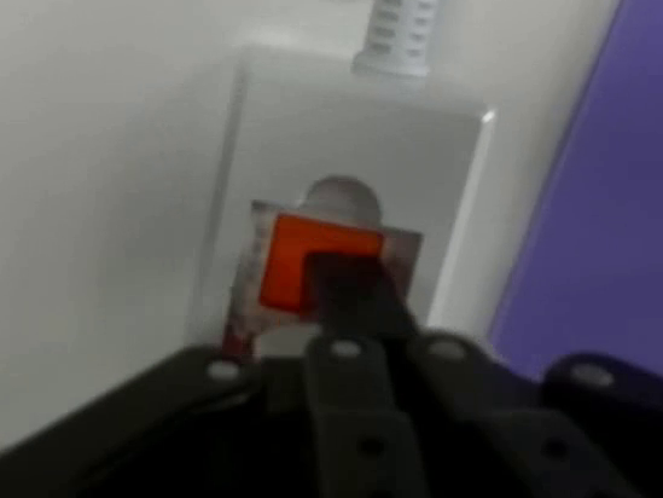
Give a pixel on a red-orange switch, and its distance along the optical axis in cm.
(291, 265), 17.4 cm
